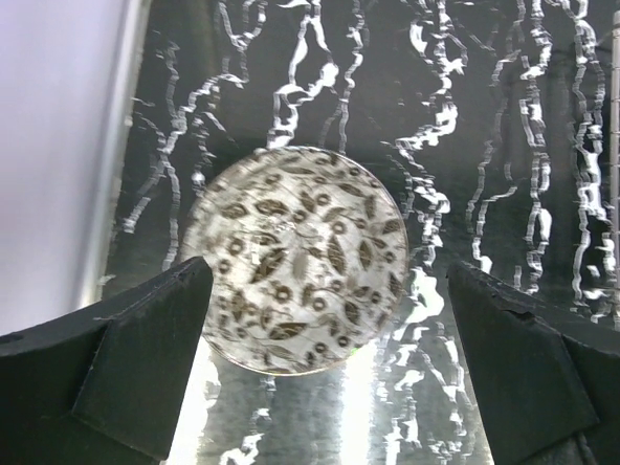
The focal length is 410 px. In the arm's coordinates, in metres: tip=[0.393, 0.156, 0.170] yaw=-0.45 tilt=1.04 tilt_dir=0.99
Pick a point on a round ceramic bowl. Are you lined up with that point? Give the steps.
Round ceramic bowl: at (299, 234)
Spot straight below the gripper: (296, 275)
Gap right in the image ≈ 0.000 m
Gap up in the image ≈ 0.025 m
Image right, in the arm's axes = (cos(yaw), sin(yaw)) = (cos(-0.45), sin(-0.45)) = (0.900, -0.435)
Image up, in the arm's axes = (-sin(yaw), cos(yaw)) = (0.435, 0.900)
Move = gap right × image right + gap up × image up = 0.000 × (0.900, -0.435) + 0.025 × (0.435, 0.900) = (0.011, 0.023) m
Target = tip + move = (0.393, 0.156) + (0.011, 0.023) = (0.404, 0.179) m
Length of the move = √(0.011² + 0.023²) = 0.025 m
Lined up (within 0.02 m)? 0.025 ≥ 0.02, so no
